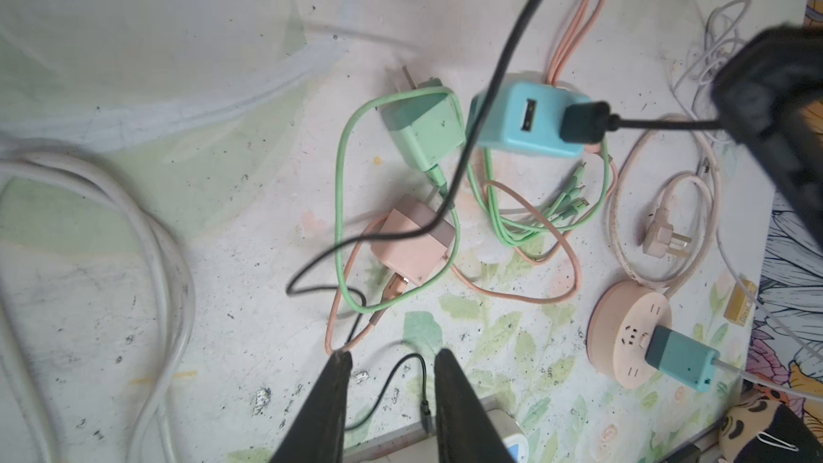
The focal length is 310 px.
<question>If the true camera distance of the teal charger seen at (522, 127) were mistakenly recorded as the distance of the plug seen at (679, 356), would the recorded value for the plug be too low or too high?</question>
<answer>Too low</answer>
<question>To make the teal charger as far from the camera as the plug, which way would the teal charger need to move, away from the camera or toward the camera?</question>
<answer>Away from the camera</answer>
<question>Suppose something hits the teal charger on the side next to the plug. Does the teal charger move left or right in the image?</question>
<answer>Left</answer>
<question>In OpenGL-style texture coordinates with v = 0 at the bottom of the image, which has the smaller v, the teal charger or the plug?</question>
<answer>The plug</answer>
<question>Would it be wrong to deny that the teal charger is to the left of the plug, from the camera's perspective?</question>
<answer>Yes</answer>
